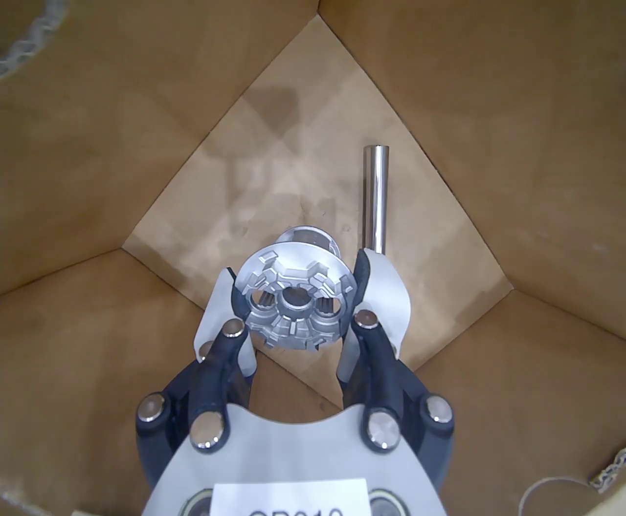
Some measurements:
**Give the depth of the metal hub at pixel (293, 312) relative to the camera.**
11.5 centimeters.

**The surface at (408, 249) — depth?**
21.5 centimeters.

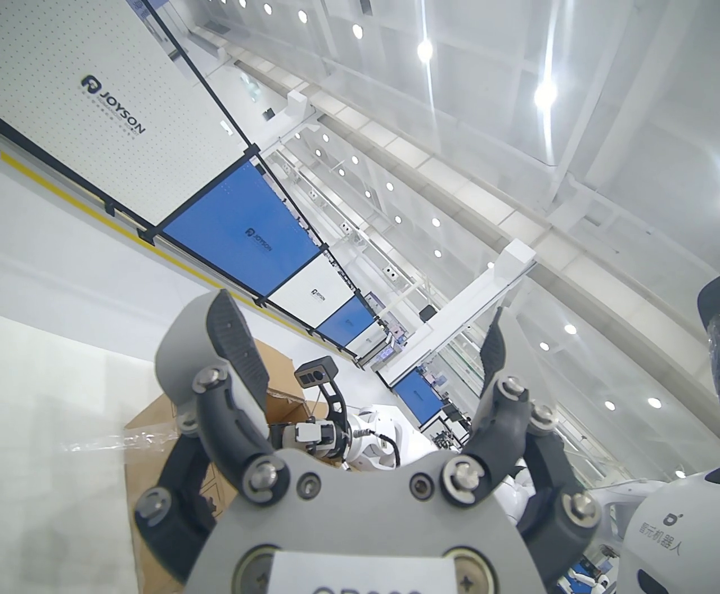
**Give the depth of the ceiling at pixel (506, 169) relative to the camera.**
838.2 centimeters.

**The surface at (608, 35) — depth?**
436.3 centimeters.

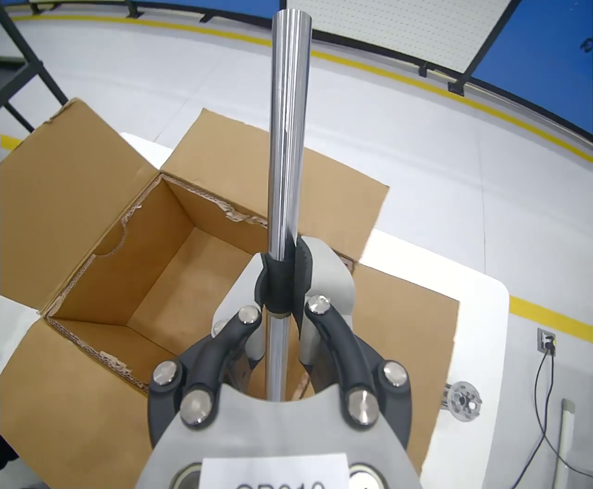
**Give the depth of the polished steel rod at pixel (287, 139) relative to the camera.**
11.1 centimeters.

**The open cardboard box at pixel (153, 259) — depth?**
38.4 centimeters.

